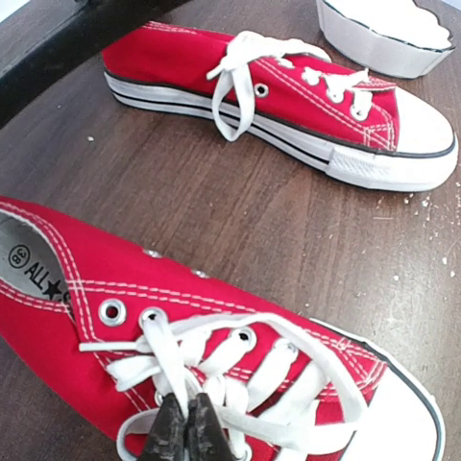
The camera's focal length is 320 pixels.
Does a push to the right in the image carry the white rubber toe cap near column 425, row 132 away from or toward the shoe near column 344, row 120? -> Away from.
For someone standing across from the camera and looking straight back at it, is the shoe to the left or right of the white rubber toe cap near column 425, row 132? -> Right.
